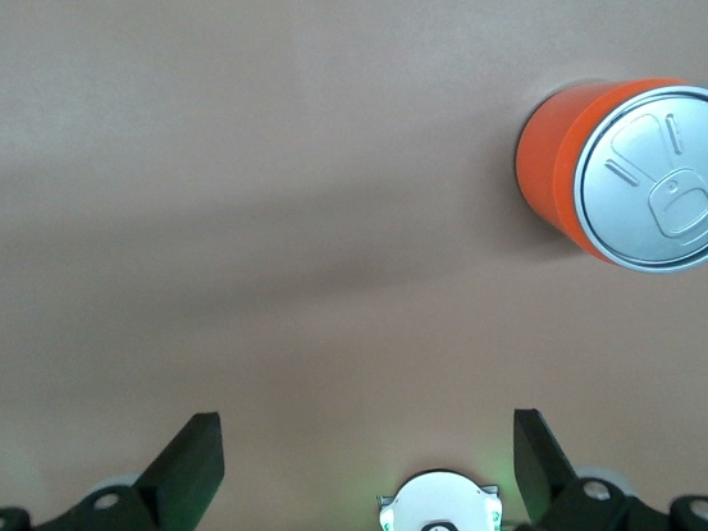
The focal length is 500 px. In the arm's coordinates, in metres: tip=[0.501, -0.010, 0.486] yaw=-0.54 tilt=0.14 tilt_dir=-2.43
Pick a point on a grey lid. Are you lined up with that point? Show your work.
Grey lid: at (670, 174)
Where the gripper would land: (406, 189)
Gap right in the picture ≈ 0.233 m
Gap up in the picture ≈ 0.043 m
Picture right, in the arm's axes = (cos(yaw), sin(yaw)) = (cos(-0.54), sin(-0.54)) = (0.858, -0.514)
Picture up, in the arm's axes = (-sin(yaw), cos(yaw)) = (0.514, 0.858)
Move = gap right × picture right + gap up × picture up = 0.233 × (0.858, -0.514) + 0.043 × (0.514, 0.858) = (0.222, -0.083) m
Target = tip + move = (0.501, -0.010) + (0.222, -0.083) = (0.723, -0.093) m
Length of the move = √(0.222² + (-0.083)²) = 0.237 m
Lined up (within 0.02 m)? 0.237 ≥ 0.02, so no
